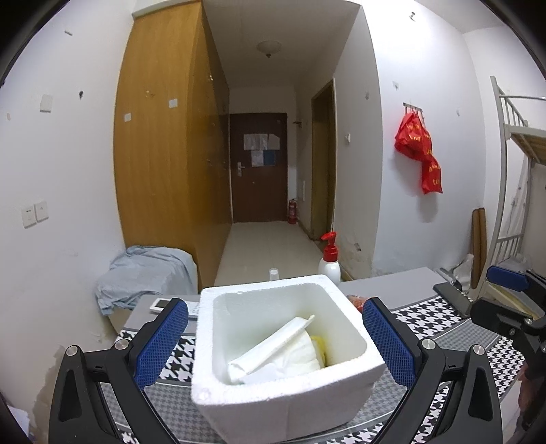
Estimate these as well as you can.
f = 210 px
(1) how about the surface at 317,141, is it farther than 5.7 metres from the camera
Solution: no
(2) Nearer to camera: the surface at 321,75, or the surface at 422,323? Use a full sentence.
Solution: Of the surface at 321,75 and the surface at 422,323, the lower depth value goes to the surface at 422,323.
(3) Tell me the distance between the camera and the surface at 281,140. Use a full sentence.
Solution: The camera is separated from the surface at 281,140 by 3.5 metres.
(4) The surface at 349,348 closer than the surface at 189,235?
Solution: yes
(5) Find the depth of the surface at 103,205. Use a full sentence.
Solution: Along the camera's viewing axis, the surface at 103,205 is 1.0 metres out.
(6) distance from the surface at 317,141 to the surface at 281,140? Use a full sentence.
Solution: A straight line from the surface at 317,141 to the surface at 281,140 would be 1.2 metres long.
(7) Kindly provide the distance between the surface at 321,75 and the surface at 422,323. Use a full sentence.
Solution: The surface at 321,75 and the surface at 422,323 sit about 2.7 metres from each other.
